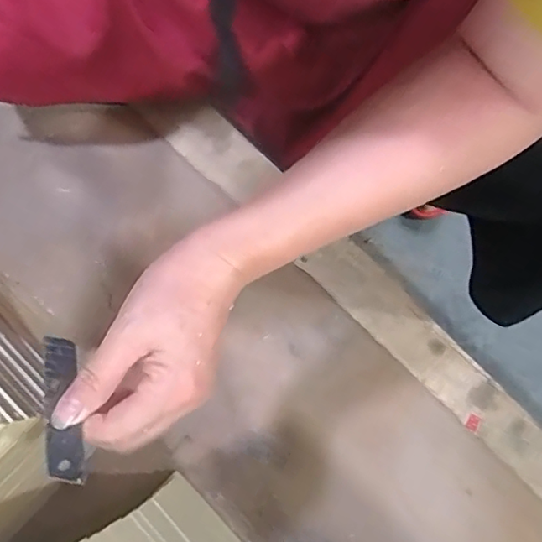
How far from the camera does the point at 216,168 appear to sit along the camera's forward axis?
623 millimetres

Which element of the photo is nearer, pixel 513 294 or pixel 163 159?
pixel 513 294

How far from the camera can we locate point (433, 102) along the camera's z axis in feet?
0.975

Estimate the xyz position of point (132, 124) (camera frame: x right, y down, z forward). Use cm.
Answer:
(-15.7, -16.7, 62.7)

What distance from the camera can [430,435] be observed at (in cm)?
53.7

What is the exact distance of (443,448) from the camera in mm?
536

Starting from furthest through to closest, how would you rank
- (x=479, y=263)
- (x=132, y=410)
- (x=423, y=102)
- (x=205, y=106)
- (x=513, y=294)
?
(x=205, y=106) → (x=479, y=263) → (x=513, y=294) → (x=423, y=102) → (x=132, y=410)

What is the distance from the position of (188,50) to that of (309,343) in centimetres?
30.8

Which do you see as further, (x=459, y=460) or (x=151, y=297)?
(x=459, y=460)

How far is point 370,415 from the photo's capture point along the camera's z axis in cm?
54.2

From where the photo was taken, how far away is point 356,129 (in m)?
0.313

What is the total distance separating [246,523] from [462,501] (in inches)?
8.27

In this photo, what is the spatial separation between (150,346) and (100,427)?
46 mm

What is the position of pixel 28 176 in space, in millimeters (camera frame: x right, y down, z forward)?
(-267, -104, 607)

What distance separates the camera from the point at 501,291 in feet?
1.736

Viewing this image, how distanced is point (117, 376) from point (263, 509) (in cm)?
31.4

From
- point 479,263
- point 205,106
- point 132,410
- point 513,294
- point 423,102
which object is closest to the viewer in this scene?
point 132,410

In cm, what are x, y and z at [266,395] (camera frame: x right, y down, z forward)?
(-0.5, 12.6, 55.6)

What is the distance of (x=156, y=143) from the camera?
616 millimetres

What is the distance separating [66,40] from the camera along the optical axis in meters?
0.488

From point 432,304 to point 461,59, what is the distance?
0.475m

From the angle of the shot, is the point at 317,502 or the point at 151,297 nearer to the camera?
the point at 151,297

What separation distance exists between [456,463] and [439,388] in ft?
0.237
